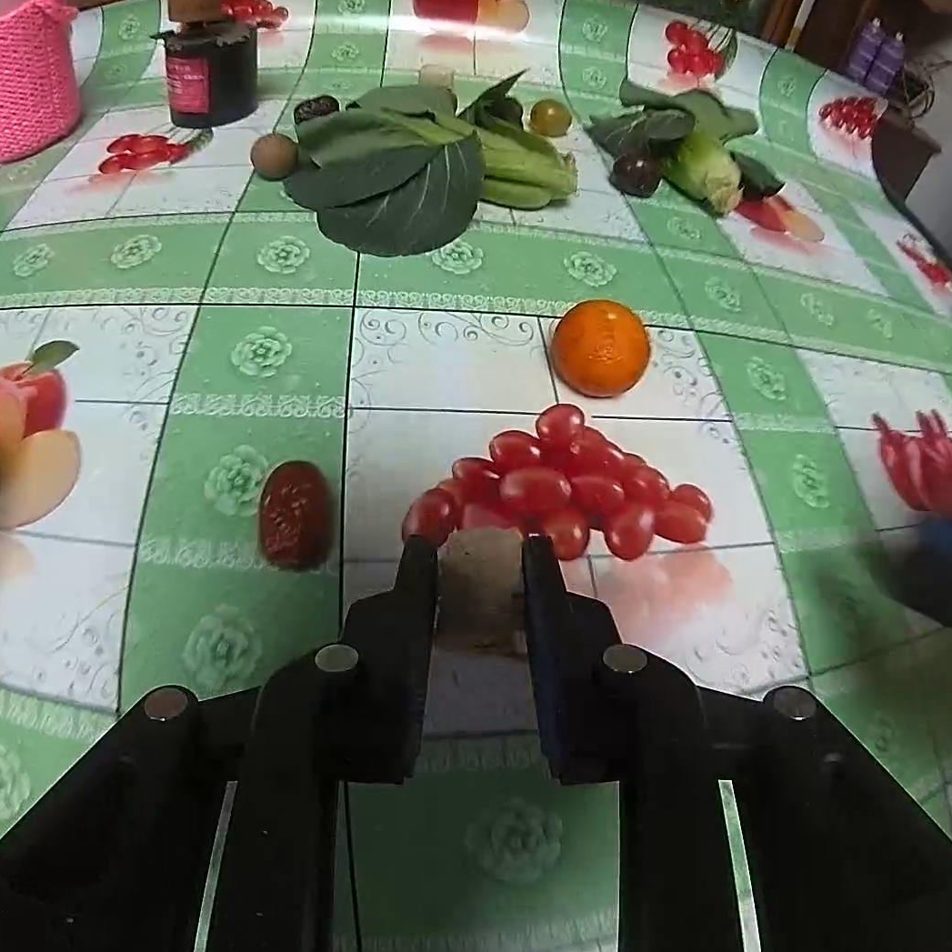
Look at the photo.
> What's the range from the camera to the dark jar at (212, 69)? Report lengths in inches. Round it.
10 in
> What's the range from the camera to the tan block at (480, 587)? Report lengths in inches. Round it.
4 in
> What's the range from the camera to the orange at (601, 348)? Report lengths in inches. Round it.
7 in
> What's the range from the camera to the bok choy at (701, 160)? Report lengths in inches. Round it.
11 in
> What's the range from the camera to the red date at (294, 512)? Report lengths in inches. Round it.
5 in
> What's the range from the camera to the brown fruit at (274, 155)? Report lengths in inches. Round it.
9 in
